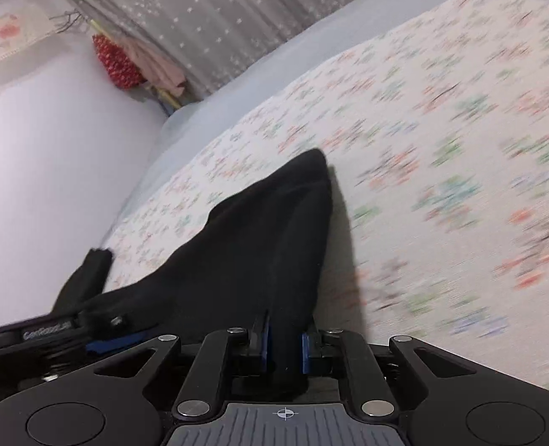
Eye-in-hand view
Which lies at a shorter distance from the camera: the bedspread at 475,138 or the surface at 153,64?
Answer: the bedspread at 475,138
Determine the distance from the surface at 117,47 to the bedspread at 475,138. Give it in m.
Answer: 2.657 m
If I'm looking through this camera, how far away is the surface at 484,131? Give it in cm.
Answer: 19.3 cm
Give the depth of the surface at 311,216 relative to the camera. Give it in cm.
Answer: 19.0 cm
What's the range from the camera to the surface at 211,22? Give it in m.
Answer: 1.958 m
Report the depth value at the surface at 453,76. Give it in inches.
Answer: 10.3 in
